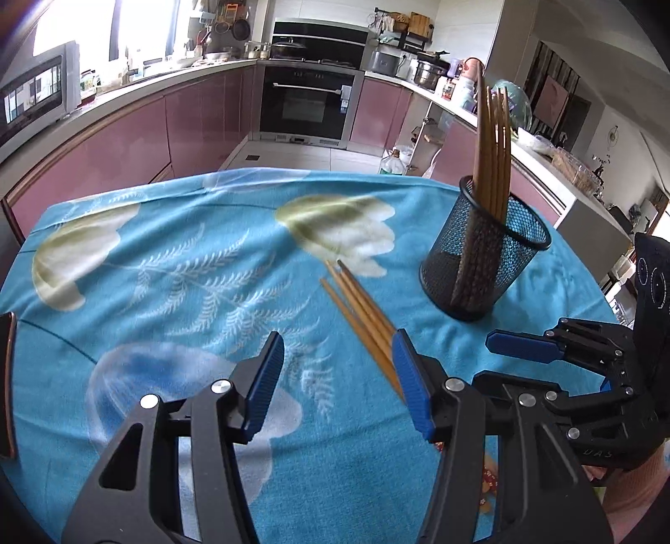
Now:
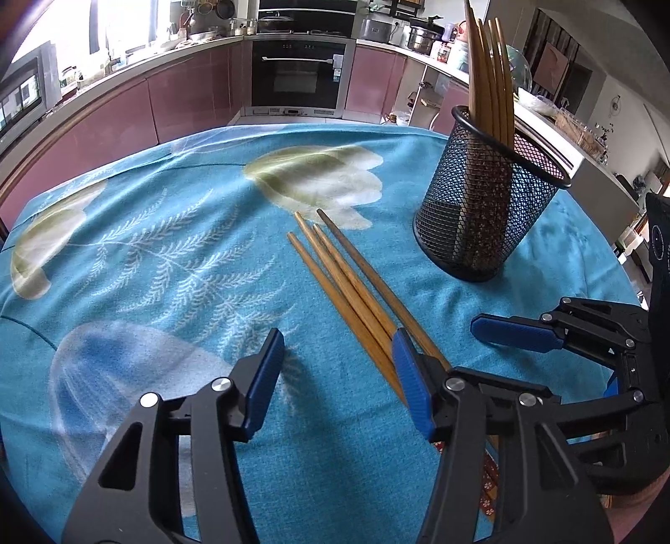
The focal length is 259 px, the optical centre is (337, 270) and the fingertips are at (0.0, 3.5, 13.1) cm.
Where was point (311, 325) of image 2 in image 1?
[341, 354]
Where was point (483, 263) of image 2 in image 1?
[476, 306]
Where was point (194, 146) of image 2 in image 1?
[226, 184]
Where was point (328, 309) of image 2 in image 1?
[354, 341]
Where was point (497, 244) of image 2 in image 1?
[488, 291]
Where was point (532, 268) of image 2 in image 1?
[517, 309]
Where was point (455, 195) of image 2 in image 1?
[456, 249]
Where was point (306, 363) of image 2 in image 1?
[338, 383]
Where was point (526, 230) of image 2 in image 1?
[513, 279]
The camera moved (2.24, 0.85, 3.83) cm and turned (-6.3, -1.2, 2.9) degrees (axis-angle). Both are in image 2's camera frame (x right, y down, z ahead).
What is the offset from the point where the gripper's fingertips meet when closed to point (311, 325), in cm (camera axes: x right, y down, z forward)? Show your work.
In image 1: (341, 354)
Lens distortion: small
With the camera's turn undone = (341, 354) rotated by (6.3, 1.2, -2.9) degrees = (350, 323)
Shift in x = 350 - 311 = 39 px
Pixels from centre = 350 - 337 = 13 px
Depth = (focal length * move right - pixels from centre * move ahead) / shift = (259 * 2.24 - 13 * 3.83) / 39 = (580.16 - 49.79) / 39 = 530.37 / 39 = 13.6 cm
Right of the camera = (x - centre x) * depth / focal length = (311 - 337) * 13.6 / 259 = -1.4 cm
Down from the camera = (y - centre y) * depth / focal length = (325 - 270) * 13.6 / 259 = 2.9 cm
Offset = (right, down, depth) - fingertips = (-1.4, 2.9, 13.6) - (0.0, 3.5, 13.1) = (-1.4, -0.6, 0.5) cm
Between the fingers? maybe
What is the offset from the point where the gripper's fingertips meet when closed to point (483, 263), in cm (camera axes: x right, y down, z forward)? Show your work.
In image 1: (476, 306)
Lens distortion: too large to triangulate
Depth ≈ 15.7 cm
Right of the camera ≈ 10.0 cm
Down from the camera ≈ -0.5 cm
Offset = (right, down, depth) - fingertips = (10.0, -0.5, 15.7) - (0.0, 3.5, 13.1) = (10.0, -4.0, 2.6) cm
Between the fingers? no
